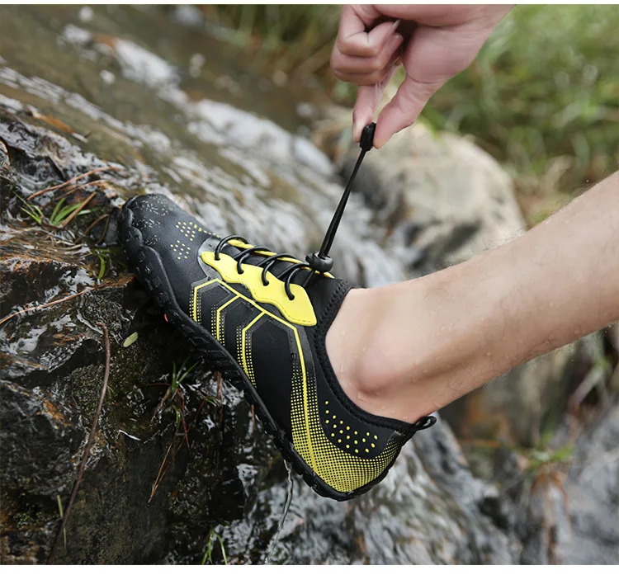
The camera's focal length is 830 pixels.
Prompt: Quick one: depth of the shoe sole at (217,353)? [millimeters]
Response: Approximately 596 millimeters.

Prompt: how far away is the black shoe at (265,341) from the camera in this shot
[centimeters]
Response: The depth is 59.6 centimeters.

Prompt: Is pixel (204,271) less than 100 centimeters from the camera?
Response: Yes.

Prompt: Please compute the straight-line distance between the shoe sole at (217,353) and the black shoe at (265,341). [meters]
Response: That's roughly 0.035 meters.

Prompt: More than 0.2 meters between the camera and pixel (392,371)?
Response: Yes.

